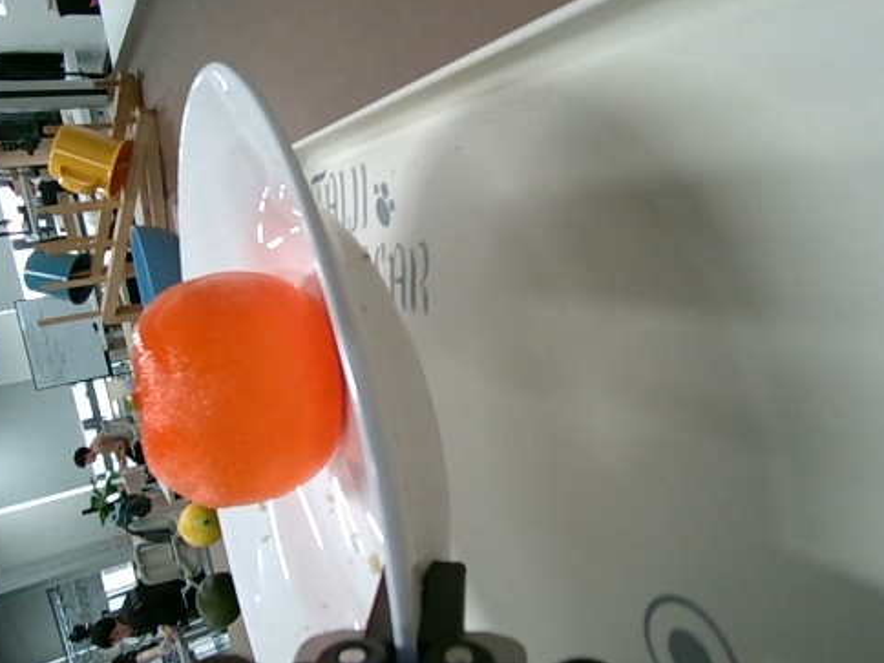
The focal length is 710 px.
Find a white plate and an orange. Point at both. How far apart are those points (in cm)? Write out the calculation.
White plate: pixel (309, 550), depth ≈ 25.1 cm
Orange: pixel (236, 358), depth ≈ 18.5 cm
Offset across the image ≈ 6.9 cm
Depth offset = 25.1 − 18.5 = 6.6 cm
Total distance = √(offset across the image² + depth offset²) = √(6.9² + 6.6²) = 9.5 cm
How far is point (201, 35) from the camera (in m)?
0.52
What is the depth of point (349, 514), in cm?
22.8
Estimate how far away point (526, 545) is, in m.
0.25
